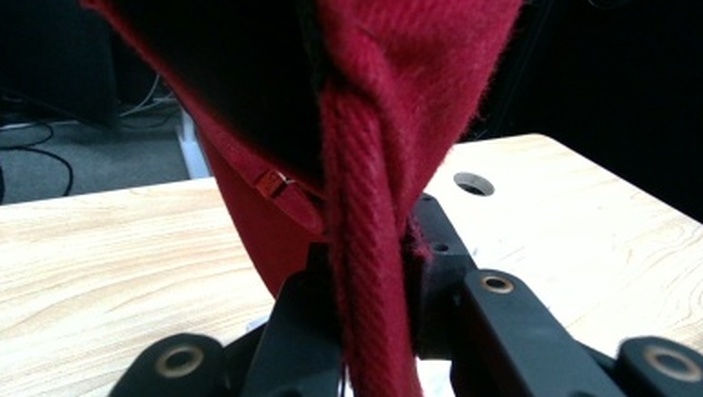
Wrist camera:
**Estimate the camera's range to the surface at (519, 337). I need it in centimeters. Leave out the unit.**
6.0

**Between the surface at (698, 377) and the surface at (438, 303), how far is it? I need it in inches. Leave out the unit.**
1.5

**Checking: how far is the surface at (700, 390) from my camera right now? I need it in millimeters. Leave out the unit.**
51

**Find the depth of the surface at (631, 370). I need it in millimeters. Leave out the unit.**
56

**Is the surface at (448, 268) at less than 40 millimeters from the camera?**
No.

